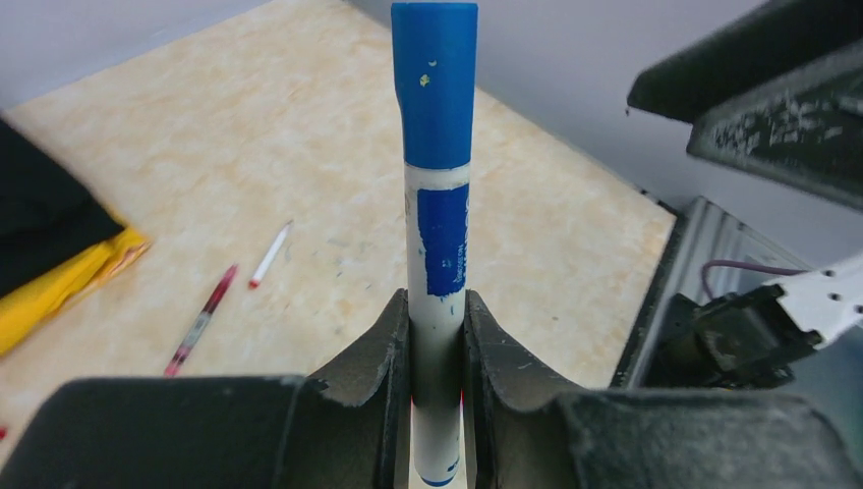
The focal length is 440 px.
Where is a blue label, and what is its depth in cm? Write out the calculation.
Location: (440, 245)
Endpoints: (422, 239), (465, 239)
Apparent span = 465 - 422 = 43 px
Real span ~ 1.0 cm
Depth = focal length * real span / apparent span = 440 * 1.0 / 43 = 10.2 cm
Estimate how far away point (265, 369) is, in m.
0.400
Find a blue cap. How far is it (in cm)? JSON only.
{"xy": [435, 82], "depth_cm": 8.3}
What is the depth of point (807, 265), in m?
0.660
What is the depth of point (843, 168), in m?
0.119
